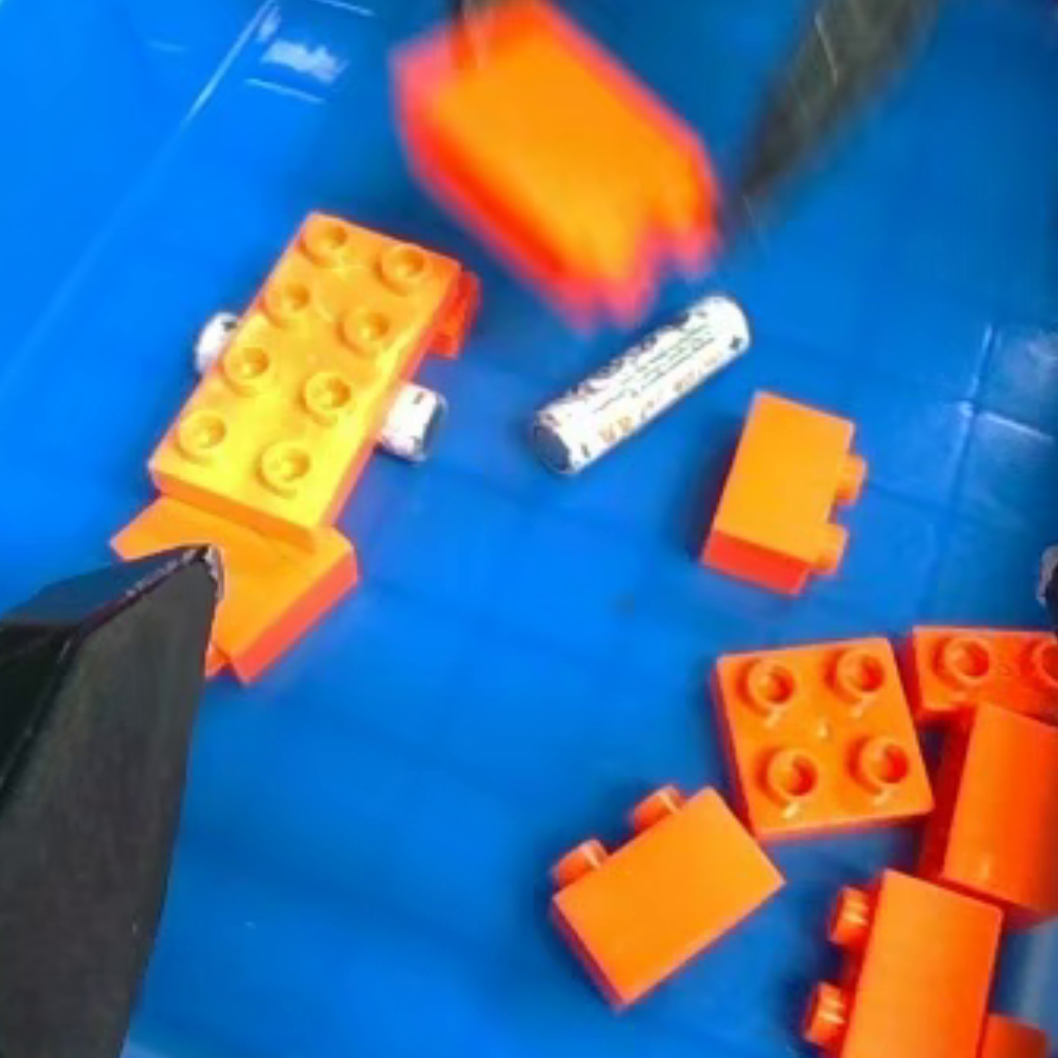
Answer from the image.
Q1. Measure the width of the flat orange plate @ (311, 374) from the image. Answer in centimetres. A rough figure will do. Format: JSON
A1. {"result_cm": 3}

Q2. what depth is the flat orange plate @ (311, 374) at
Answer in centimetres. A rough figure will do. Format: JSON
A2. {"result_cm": 20}

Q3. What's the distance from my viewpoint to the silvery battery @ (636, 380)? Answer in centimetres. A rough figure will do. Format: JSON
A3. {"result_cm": 22}

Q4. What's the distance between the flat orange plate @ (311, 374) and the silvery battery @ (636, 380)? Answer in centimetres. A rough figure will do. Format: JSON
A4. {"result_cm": 6}

